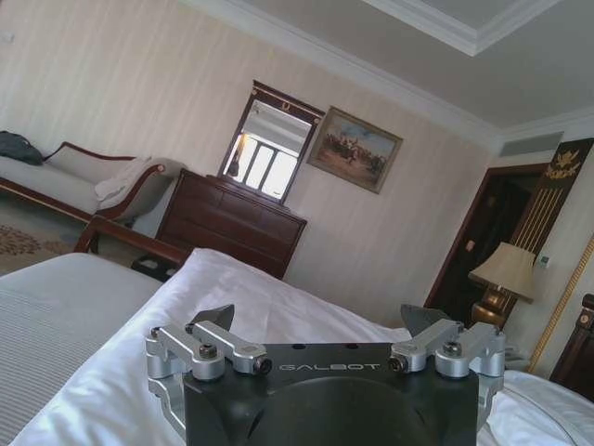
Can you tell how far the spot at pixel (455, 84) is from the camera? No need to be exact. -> about 322 cm
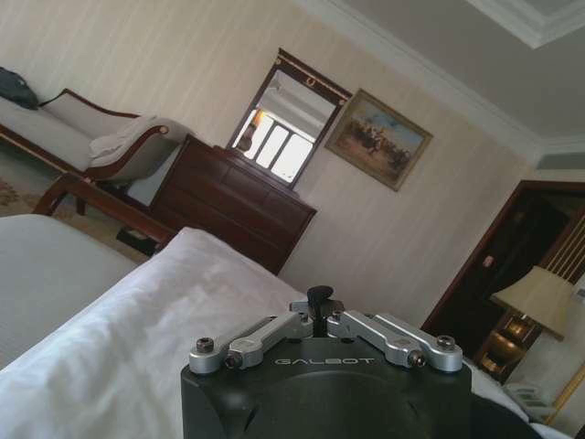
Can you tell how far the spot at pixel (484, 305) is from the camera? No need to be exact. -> about 325 cm
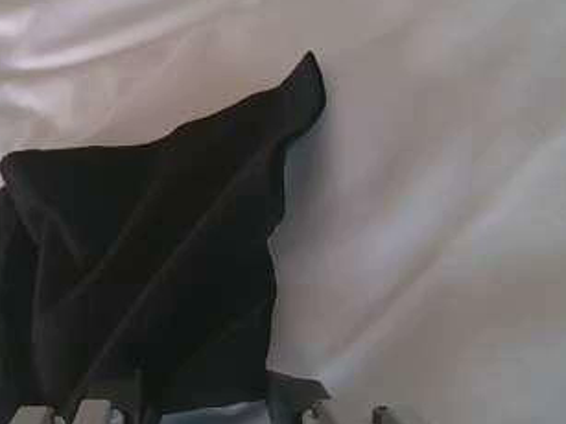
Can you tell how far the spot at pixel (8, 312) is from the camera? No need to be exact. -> about 30 cm
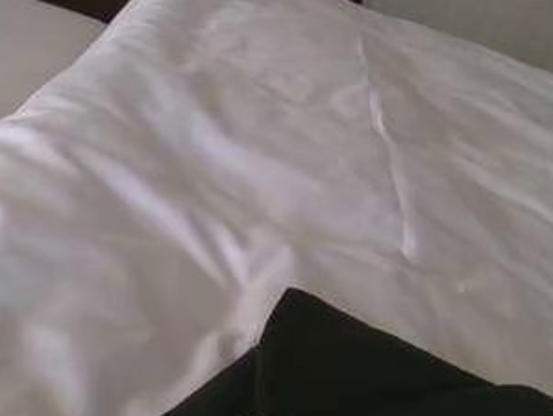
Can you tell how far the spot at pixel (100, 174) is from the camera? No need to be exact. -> about 44 cm
